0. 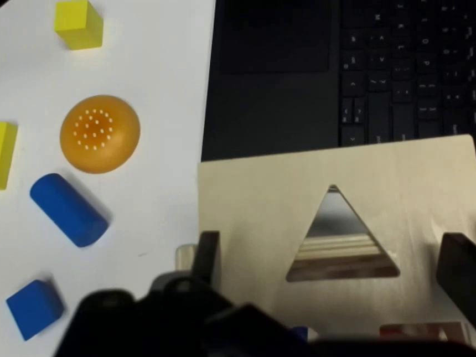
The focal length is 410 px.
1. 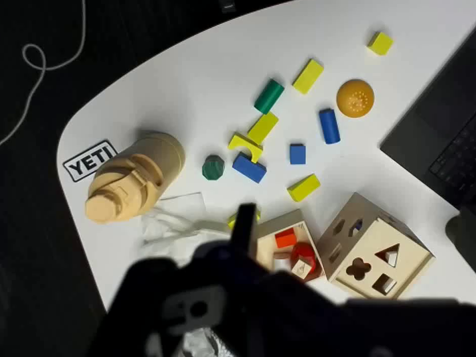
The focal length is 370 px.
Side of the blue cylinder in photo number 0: left.
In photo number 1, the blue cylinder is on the right.
